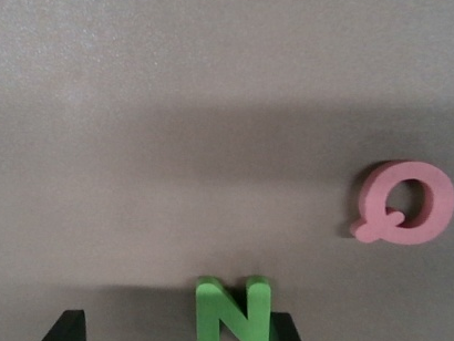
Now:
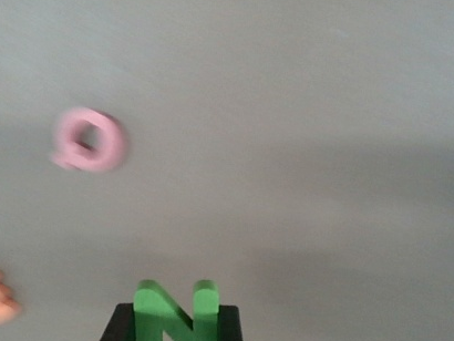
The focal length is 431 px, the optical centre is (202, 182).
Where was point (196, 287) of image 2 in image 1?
moved
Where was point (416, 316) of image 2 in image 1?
out of view
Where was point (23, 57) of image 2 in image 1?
[306, 84]
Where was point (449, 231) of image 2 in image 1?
out of view
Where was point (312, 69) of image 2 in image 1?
out of view
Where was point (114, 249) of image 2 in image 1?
out of view
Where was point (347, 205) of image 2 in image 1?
out of view
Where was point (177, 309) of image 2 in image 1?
moved
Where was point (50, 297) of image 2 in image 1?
out of view
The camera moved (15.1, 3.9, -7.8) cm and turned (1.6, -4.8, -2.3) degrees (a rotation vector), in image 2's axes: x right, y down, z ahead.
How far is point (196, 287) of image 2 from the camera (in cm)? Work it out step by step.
Match in image 1: it moved, so can't triangulate
Estimated depth ≈ 14.9 cm
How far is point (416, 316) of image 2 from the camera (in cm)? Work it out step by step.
Match in image 1: out of view, so can't triangulate
Estimated depth ≈ 23.3 cm
